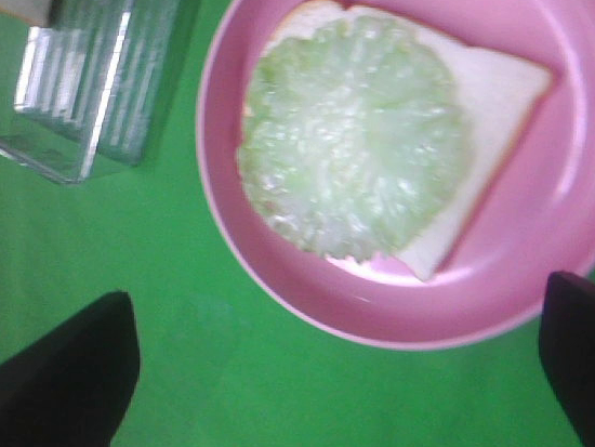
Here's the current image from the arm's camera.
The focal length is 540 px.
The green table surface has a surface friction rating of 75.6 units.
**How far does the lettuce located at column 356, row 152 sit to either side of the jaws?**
Right by 1.6 centimeters.

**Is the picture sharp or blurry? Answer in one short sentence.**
The picture is somewhat blurry.

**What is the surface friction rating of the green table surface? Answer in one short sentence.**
The green table surface has a friction rating of 75.6 units.

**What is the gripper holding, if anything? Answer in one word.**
Nothing

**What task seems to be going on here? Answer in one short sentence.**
A sandwich seems to be being put together.

